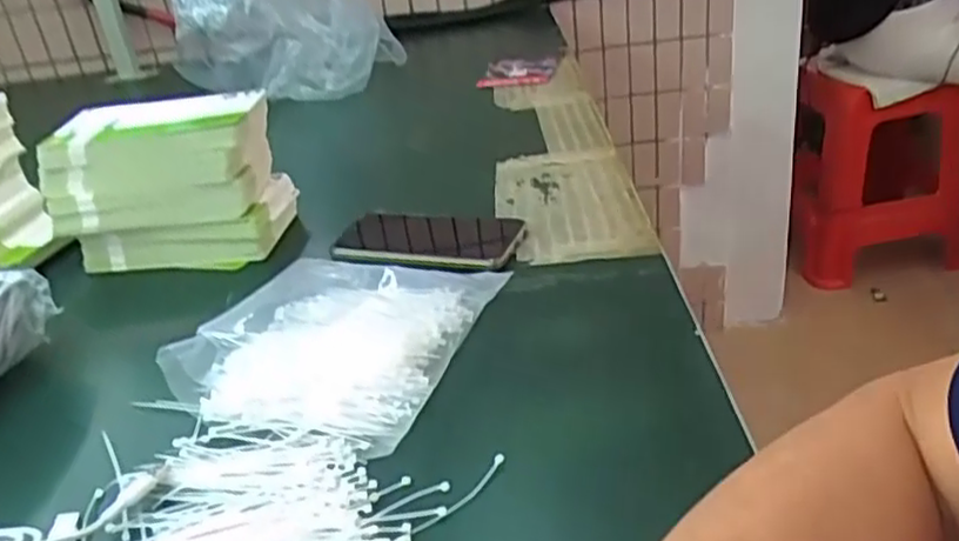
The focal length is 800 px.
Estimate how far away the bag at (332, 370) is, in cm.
57.5
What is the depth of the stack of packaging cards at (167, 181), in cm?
71.5
